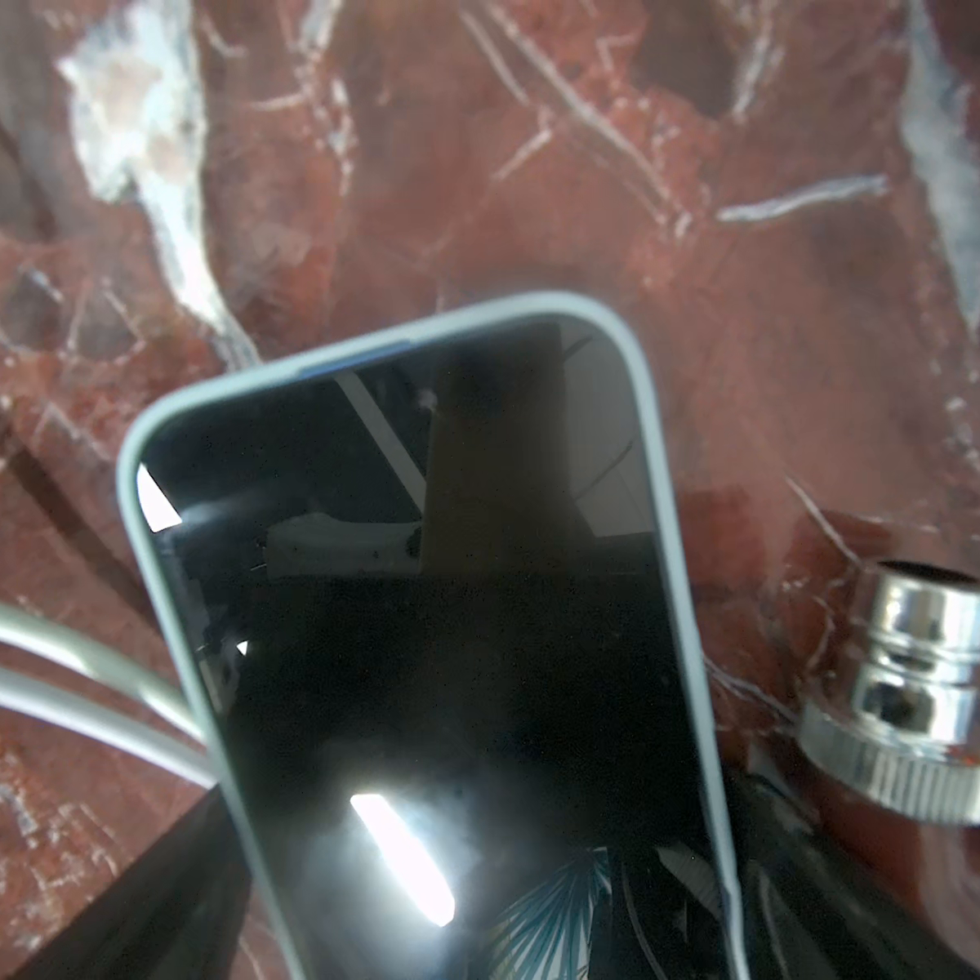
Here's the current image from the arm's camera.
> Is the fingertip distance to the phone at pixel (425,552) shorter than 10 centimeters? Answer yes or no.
yes
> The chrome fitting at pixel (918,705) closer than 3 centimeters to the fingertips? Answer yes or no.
no
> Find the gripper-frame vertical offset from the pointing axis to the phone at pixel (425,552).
4.3 centimeters up
